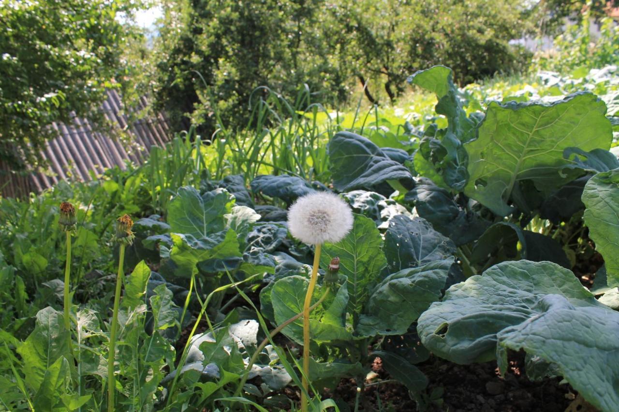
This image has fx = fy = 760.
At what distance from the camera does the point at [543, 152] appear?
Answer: 0.776 m
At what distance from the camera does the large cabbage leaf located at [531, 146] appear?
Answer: 0.772 m
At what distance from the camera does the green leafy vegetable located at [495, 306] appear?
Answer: 0.566 m
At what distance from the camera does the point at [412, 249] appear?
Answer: 0.748 m
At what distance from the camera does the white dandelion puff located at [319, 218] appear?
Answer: 0.575 m
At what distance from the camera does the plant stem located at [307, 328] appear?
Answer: 0.582 m
